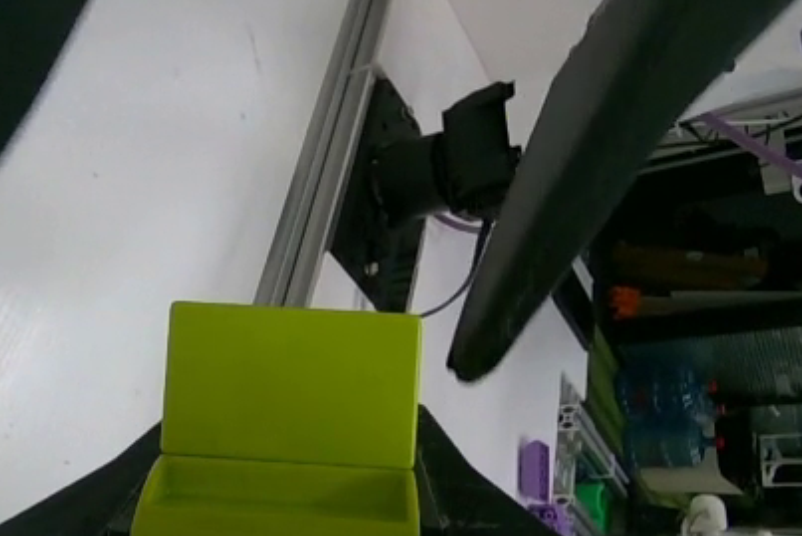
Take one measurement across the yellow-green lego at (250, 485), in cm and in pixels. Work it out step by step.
Real size ≈ 3.3 cm
Opposite edges: (146, 480), (416, 495)
Size in pixels = √((416 - 146)² + (495 - 480)²) = 270 px
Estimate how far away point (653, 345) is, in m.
4.484
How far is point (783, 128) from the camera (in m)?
0.784
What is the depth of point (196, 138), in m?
0.477
